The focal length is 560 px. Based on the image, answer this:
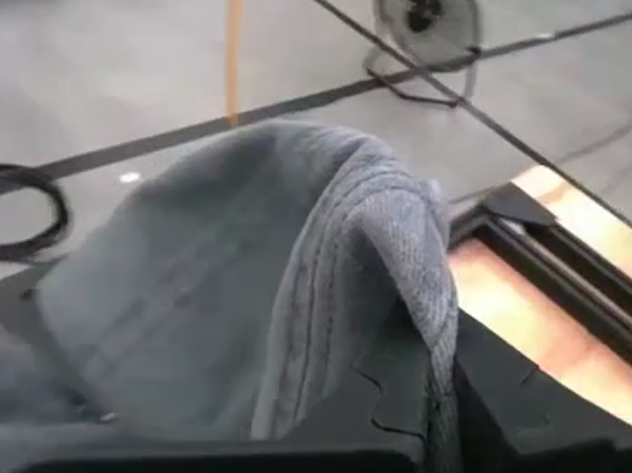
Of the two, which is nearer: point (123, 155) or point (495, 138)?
point (123, 155)

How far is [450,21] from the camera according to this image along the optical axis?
89.60 inches

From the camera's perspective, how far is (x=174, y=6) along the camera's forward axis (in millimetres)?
2537

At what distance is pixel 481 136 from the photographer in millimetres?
2369

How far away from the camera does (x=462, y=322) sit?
3.61 inches

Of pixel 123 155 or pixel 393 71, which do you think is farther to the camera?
pixel 393 71

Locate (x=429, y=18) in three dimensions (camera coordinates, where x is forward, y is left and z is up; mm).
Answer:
(2321, -488, 938)

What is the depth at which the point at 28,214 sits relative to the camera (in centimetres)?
147.1

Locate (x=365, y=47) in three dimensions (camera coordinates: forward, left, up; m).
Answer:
(2.713, -0.249, 0.937)

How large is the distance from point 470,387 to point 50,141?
6.166ft

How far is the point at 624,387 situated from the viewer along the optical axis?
41.1 centimetres

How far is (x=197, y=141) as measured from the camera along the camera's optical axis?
188.6 cm

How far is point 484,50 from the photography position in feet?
9.91

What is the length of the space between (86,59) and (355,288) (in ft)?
7.38

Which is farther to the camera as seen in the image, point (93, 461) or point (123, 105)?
point (123, 105)

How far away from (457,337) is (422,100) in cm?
250.4

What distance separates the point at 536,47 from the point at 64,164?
2.77 meters

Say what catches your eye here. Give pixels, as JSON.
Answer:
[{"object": "grey hat", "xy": [257, 282]}]
